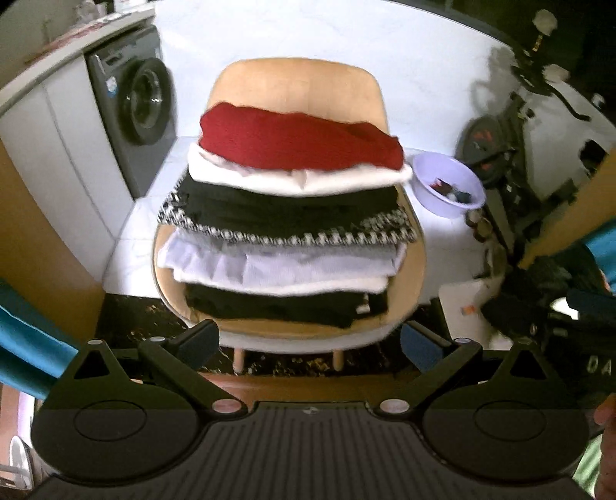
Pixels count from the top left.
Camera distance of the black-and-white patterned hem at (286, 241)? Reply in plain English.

About 18.0 inches from the camera.

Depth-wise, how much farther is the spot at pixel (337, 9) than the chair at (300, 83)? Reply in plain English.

Just about 21.6 inches.

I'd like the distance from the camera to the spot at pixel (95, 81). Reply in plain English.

Roughly 28.4 inches from the viewpoint.

